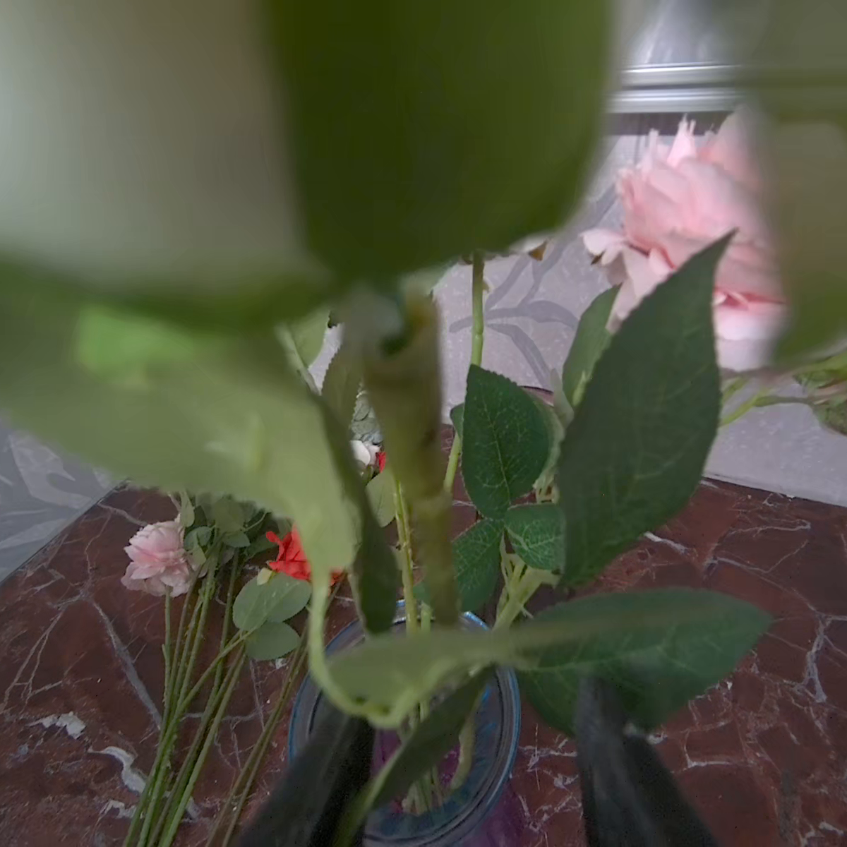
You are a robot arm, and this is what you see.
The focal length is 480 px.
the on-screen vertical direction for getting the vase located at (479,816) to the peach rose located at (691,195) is up
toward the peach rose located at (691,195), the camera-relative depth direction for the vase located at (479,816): closer
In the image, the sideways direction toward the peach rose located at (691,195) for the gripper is right.
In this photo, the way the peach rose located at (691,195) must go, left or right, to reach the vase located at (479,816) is left.
